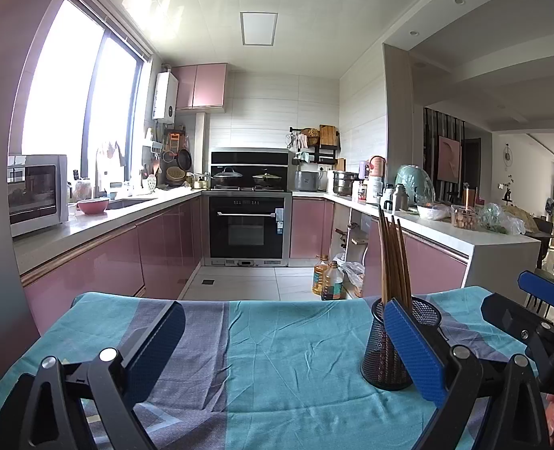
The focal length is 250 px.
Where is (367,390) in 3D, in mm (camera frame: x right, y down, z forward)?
(107, 199, 233)

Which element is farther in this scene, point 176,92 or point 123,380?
point 176,92

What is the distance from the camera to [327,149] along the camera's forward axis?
2.89 m

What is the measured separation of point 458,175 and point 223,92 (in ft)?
12.04

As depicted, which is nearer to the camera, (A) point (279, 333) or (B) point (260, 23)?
(A) point (279, 333)

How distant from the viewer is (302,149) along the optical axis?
2.85 meters

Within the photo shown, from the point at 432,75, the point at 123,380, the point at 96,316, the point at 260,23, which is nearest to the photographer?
the point at 123,380

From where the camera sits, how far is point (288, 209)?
245.5 cm

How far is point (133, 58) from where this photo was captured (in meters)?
1.67

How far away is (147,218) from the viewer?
1.17 m

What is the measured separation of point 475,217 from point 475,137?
13.128 ft

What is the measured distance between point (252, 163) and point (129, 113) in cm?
147.0

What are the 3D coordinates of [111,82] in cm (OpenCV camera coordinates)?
(-138.6, -119.4, 146.1)

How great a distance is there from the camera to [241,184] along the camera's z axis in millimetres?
2606

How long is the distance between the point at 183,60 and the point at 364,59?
1923mm

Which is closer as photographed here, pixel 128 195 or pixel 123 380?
pixel 123 380

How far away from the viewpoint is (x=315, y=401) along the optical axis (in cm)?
22.4

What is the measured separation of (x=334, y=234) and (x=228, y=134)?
1703mm

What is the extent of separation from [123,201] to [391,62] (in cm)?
236.0

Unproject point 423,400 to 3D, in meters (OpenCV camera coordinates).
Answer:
(0.173, 0.207, 0.199)

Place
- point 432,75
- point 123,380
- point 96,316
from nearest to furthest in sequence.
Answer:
point 123,380 < point 96,316 < point 432,75

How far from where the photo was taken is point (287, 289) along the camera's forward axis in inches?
82.41

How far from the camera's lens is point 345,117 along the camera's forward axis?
8.598 ft
